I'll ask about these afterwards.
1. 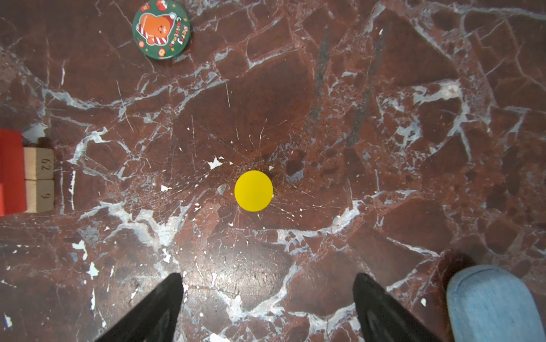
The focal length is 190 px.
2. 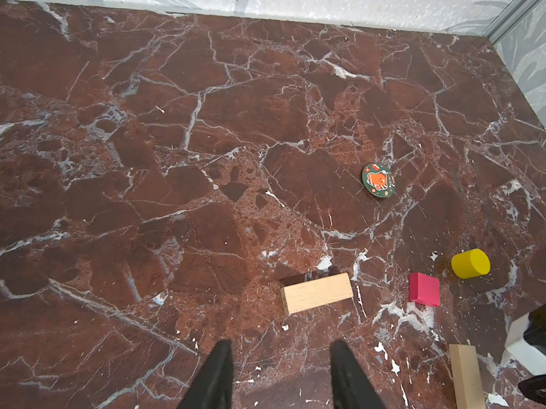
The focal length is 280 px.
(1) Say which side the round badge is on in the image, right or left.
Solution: Right
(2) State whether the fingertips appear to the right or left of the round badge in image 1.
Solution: Right
